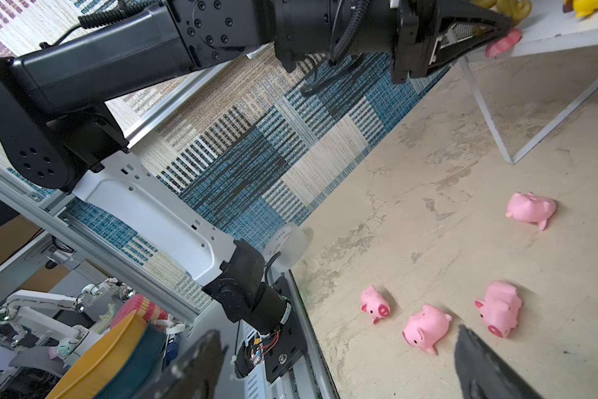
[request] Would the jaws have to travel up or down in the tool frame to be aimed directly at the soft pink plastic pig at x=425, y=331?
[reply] down
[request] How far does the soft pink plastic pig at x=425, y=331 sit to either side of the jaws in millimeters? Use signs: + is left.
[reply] -88
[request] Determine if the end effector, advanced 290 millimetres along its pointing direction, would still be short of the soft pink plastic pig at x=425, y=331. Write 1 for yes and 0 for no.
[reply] 0
